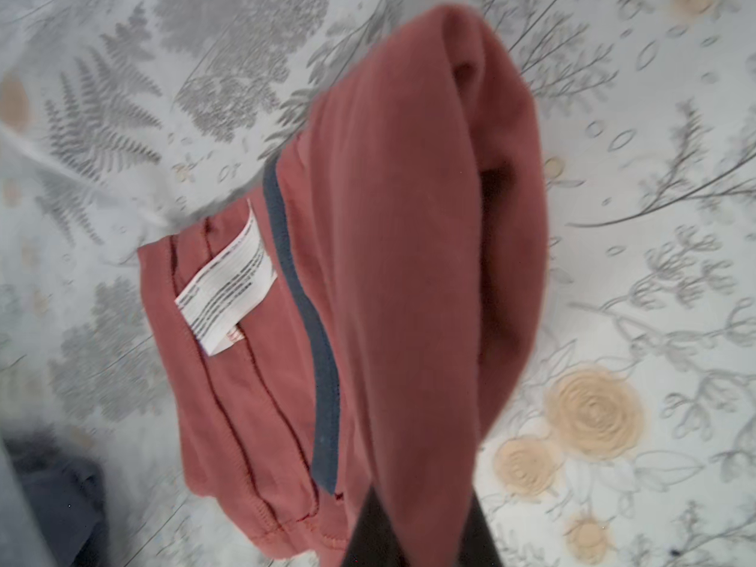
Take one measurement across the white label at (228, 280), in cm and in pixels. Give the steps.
Physical span ≈ 3.3 cm
Edge pixels: (207, 263), (257, 304)
Apparent span = sqrt((257 - 207)^2 + (304 - 263)^2) = 65 px
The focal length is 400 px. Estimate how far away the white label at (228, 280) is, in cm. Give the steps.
Depth = focal length * physical span / apparent span = 400 * 3.3 / 65 = 20.3 cm
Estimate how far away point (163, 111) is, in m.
0.242
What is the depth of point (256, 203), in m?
0.198
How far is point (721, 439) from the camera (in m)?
0.164
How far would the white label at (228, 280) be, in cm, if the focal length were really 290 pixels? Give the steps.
Depth = focal length * physical span / apparent span = 290 * 3.3 / 65 = 14.7 cm
